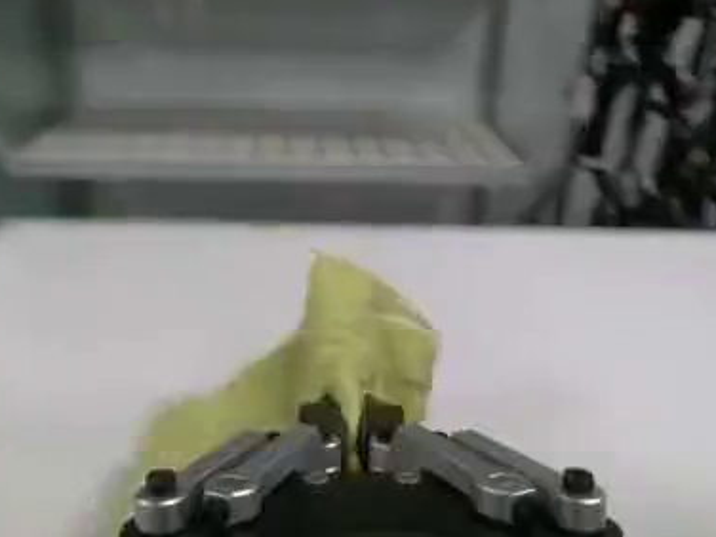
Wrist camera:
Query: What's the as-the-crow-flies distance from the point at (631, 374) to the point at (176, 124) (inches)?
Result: 40.0in
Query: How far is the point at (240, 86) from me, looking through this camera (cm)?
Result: 138.1cm
